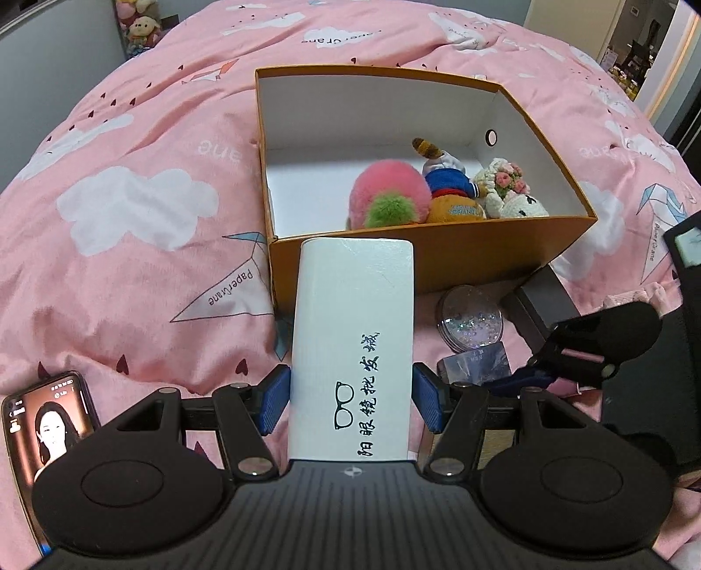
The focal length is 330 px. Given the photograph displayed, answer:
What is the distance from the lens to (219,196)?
25.8 centimetres

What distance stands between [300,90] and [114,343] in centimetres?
29.3

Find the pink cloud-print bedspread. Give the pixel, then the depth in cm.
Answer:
(131,211), 21.7 cm

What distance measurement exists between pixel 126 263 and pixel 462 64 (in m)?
0.744

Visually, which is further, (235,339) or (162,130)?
(162,130)

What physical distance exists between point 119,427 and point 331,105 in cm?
35.6

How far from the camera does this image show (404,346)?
5.66 inches

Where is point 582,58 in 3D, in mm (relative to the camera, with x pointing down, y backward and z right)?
(-988, -842, 979)

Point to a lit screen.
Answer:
[48, 428]

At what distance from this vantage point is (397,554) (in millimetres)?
37

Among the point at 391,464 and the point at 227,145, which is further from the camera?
the point at 227,145

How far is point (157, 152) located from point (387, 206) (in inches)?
9.71

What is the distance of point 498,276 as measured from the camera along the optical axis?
315 mm

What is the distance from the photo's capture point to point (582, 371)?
146 millimetres

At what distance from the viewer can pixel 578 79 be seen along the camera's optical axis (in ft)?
2.221

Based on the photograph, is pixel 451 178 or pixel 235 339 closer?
pixel 235 339

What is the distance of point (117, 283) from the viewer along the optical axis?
183 mm

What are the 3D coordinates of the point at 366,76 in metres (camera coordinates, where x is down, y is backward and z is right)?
(-0.231, -0.294, 0.015)

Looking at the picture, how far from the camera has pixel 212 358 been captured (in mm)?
214
